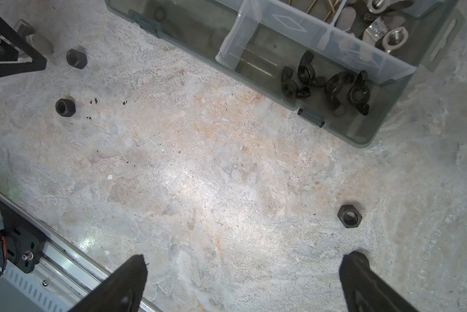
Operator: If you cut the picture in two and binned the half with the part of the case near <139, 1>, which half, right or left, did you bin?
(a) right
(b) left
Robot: b
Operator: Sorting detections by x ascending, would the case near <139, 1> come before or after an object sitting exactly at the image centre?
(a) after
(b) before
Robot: b
